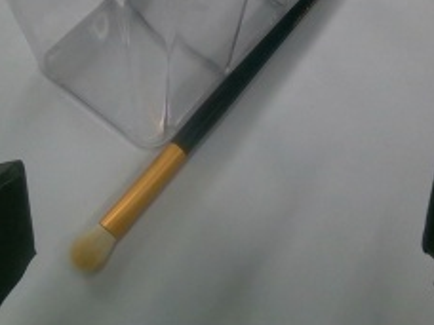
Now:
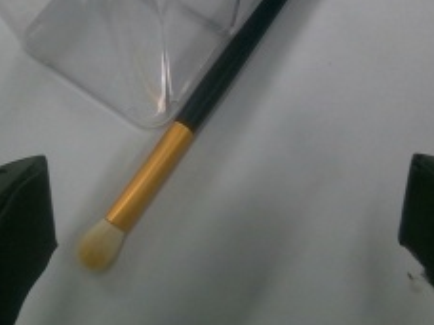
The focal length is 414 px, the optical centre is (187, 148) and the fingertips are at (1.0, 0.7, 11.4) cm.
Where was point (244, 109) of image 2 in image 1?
[234, 138]
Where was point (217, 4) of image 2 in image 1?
[216, 47]
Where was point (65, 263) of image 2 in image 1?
[57, 263]
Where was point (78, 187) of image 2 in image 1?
[76, 196]
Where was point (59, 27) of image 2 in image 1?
[76, 54]
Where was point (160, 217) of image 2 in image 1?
[150, 228]
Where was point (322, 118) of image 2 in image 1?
[304, 152]
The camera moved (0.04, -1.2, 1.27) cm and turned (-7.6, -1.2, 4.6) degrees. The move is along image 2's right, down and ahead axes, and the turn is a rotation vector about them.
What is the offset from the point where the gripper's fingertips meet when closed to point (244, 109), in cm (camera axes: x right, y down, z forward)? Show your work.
In image 1: (234, 138)
Lens distortion: small
With the camera's turn undone = (234, 138) rotated by (7.6, 1.2, -4.6) degrees = (240, 78)
Shift in y = 78 - 109 = -31 px
Pixels from centre = 78 - 148 = -70 px
Depth = (focal length * move down - pixels from centre * move ahead) / shift = (414 * (-1.2) - (-70) * 1.27) / (-31) = (-496.8 - (-88.9)) / (-31) = -407.9 / (-31) = 13.2 cm
Right of the camera = (x - centre x) * depth / focal length = (244 - 187) * 13.2 / 414 = 1.8 cm
Down from the camera = (y - centre y) * depth / focal length = (109 - 148) * 13.2 / 414 = -1.2 cm
From the fingertips = (right, down, depth) - fingertips = (1.8, -1.2, 13.2) - (1.0, 0.7, 11.4) = (0.8, -1.9, 1.8) cm
Between the fingers? no
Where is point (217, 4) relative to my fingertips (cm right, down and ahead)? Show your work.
In image 1: (216, 47)
Lens distortion: small
With the camera's turn undone = (216, 47) rotated by (7.6, 1.2, -4.6) degrees = (215, -16)
Shift in y = -16 - 4 = -20 px
Pixels from centre = -16 - 148 = -164 px
Depth = (focal length * move down - pixels from centre * move ahead) / shift = (414 * (-1.2) - (-164) * 1.27) / (-20) = (-496.8 - (-208.28)) / (-20) = -288.52 / (-20) = 14.4 cm
Right of the camera = (x - centre x) * depth / focal length = (217 - 187) * 14.4 / 414 = 1.0 cm
Down from the camera = (y - centre y) * depth / focal length = (4 - 148) * 14.4 / 414 = -5.0 cm
From the fingertips = (right, down, depth) - fingertips = (1.0, -5.0, 14.4) - (1.0, 0.7, 11.4) = (0.0, -5.7, 3.0) cm
Between the fingers? no
